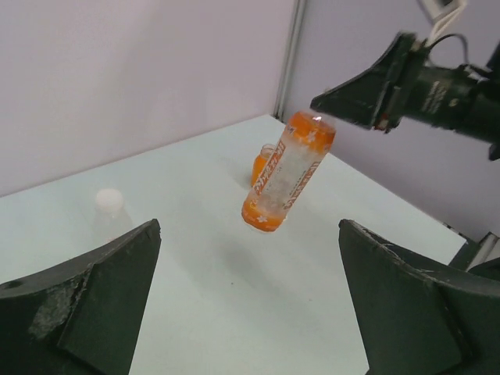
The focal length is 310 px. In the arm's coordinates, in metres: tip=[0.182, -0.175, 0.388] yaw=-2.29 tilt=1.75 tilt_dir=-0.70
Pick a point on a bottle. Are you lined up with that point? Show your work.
Bottle: pixel (306, 140)
Going straight down, the gripper lands: below the picture
Offset right in the picture ≈ 0.080 m
Offset up in the picture ≈ 0.229 m
Picture right, in the arm's axes = (cos(yaw), sin(yaw)) = (cos(-2.29), sin(-2.29)) = (-0.659, -0.752)
Picture up, in the arm's axes = (-sin(yaw), cos(yaw)) = (0.752, -0.659)
Move = offset right × picture right + offset up × picture up = 0.080 × (-0.659, -0.752) + 0.229 × (0.752, -0.659) = (0.119, -0.211) m
Target = tip + move = (0.182, -0.175) + (0.119, -0.211) = (0.301, -0.386) m
Distance to move = √(0.119² + (-0.211)²) = 0.242 m
Lined up (within 0.02 m)? 0.242 ≥ 0.02, so no
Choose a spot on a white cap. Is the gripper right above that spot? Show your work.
White cap: pixel (108, 198)
Going straight down, the gripper lands: below the picture
Offset right in the picture ≈ -0.159 m
Offset up in the picture ≈ 0.178 m
Picture right, in the arm's axes = (cos(yaw), sin(yaw)) = (cos(-2.29), sin(-2.29)) = (-0.659, -0.752)
Picture up, in the arm's axes = (-sin(yaw), cos(yaw)) = (0.752, -0.659)
Move = offset right × picture right + offset up × picture up = -0.159 × (-0.659, -0.752) + 0.178 × (0.752, -0.659) = (0.239, 0.002) m
Target = tip + move = (0.182, -0.175) + (0.239, 0.002) = (0.421, -0.173) m
Distance to move = √(0.239² + 0.002²) = 0.239 m
Lined up (within 0.02 m)? 0.239 ≥ 0.02, so no
